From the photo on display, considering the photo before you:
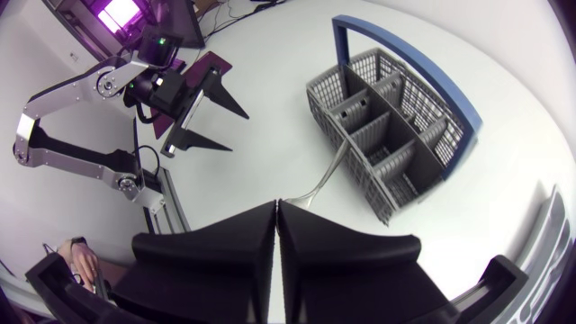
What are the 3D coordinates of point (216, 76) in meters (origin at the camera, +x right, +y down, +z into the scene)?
(-0.097, -0.116, 0.288)

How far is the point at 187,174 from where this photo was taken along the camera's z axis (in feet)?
1.53

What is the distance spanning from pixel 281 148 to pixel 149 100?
25.5 centimetres

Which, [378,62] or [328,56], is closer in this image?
[378,62]

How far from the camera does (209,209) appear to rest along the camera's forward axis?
15.69 inches

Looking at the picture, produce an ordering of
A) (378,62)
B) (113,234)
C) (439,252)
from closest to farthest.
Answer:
(439,252) < (378,62) < (113,234)

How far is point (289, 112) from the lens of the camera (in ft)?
1.43

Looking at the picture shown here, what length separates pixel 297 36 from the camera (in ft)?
1.86

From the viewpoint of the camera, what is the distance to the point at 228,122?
1.608ft

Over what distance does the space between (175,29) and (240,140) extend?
827mm

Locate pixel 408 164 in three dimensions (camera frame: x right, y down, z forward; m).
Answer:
(0.177, 0.017, 0.243)

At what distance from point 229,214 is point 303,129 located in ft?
0.73

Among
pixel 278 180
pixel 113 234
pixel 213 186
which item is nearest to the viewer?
pixel 278 180

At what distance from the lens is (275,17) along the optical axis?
27.07 inches

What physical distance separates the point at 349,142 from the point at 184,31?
93.2 cm

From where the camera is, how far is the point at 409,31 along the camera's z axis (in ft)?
1.40

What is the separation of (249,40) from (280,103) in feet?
1.21

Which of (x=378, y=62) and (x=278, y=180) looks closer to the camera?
(x=378, y=62)

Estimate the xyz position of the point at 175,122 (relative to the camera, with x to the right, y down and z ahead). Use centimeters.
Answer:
(-15.2, -4.2, 27.2)

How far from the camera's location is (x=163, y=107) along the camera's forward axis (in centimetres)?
24.2

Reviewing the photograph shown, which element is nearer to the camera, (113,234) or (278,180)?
(278,180)

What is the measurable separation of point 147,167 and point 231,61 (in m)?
0.45

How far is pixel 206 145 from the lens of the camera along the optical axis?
0.29 meters
